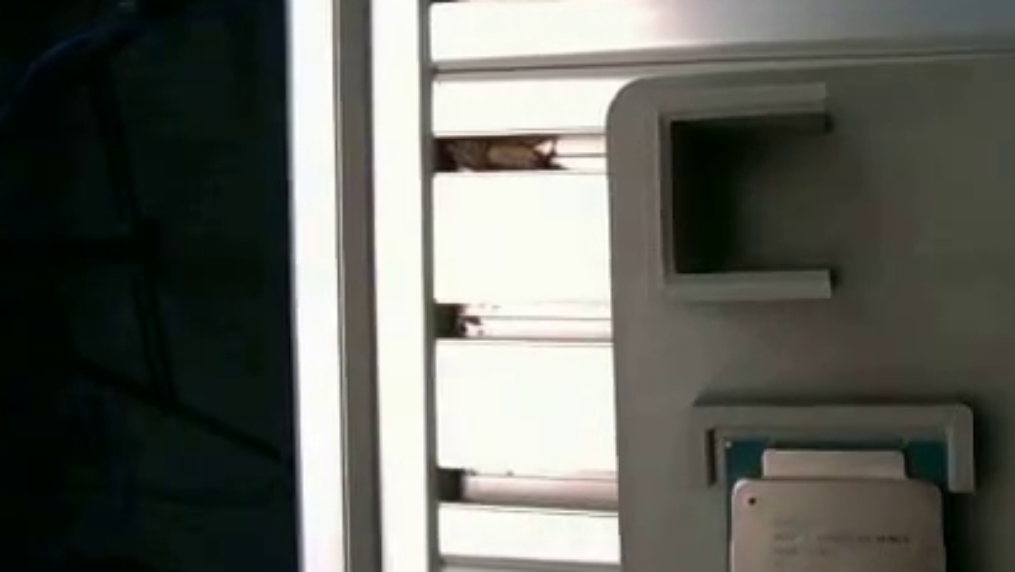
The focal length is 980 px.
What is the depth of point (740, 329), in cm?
21.3
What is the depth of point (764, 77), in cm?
20.9
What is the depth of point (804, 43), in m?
0.212
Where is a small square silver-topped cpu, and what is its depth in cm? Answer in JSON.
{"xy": [819, 548], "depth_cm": 19.7}
